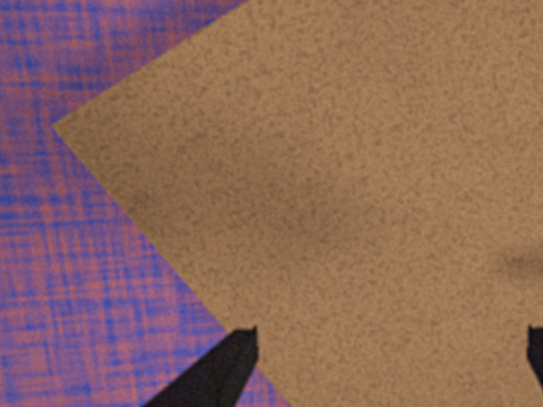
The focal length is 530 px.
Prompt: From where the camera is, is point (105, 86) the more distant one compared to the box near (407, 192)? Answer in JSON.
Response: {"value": true}

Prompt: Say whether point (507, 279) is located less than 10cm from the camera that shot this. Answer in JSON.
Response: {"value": false}

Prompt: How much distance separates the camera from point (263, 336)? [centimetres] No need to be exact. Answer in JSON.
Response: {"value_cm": 20}

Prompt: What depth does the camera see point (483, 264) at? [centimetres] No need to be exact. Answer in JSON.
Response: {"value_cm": 19}

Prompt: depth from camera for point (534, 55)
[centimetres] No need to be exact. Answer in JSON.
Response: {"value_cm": 17}

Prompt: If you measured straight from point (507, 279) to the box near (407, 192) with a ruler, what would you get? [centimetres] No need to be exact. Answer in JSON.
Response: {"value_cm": 6}

